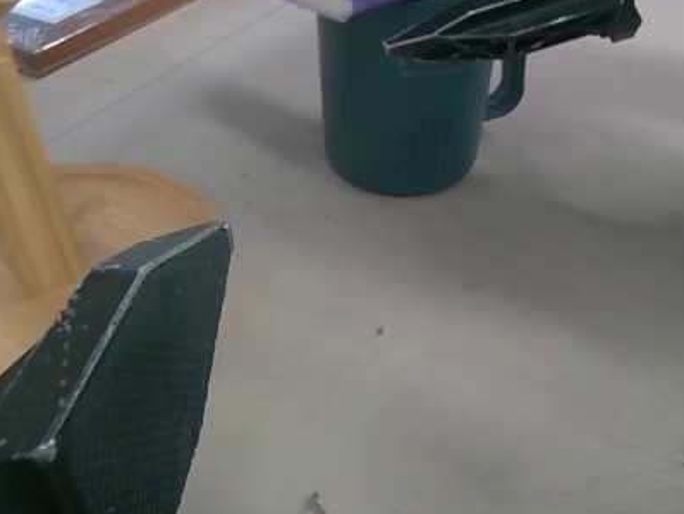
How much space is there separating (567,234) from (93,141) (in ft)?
0.727

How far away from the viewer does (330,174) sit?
30.6 centimetres

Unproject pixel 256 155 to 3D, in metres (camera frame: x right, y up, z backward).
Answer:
(-0.039, 0.047, -0.316)

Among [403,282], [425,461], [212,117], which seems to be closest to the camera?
[425,461]

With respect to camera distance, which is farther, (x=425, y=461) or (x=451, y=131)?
(x=451, y=131)

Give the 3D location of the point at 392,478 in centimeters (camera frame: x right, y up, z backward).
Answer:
(1.5, -6.2, -19.4)

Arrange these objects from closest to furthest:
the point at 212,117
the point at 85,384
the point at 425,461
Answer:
the point at 85,384
the point at 425,461
the point at 212,117

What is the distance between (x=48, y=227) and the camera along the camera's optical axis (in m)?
0.229

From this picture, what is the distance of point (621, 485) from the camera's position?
188 millimetres

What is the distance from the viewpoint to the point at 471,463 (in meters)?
0.197

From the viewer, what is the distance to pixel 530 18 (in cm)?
20.5

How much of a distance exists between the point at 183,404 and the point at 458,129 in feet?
0.724

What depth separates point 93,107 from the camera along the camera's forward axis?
1.159 feet

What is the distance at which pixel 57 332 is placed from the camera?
0.229 ft

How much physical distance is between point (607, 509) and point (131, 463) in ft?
0.505

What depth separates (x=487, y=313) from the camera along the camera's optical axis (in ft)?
0.787

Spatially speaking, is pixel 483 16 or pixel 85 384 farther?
pixel 483 16

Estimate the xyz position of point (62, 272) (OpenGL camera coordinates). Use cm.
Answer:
(-9.5, -0.5, -24.1)

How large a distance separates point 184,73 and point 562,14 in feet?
0.784

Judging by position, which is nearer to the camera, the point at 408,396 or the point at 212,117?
the point at 408,396

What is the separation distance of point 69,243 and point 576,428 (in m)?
0.176

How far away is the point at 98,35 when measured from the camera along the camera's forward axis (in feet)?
1.316

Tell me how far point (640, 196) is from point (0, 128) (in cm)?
24.4
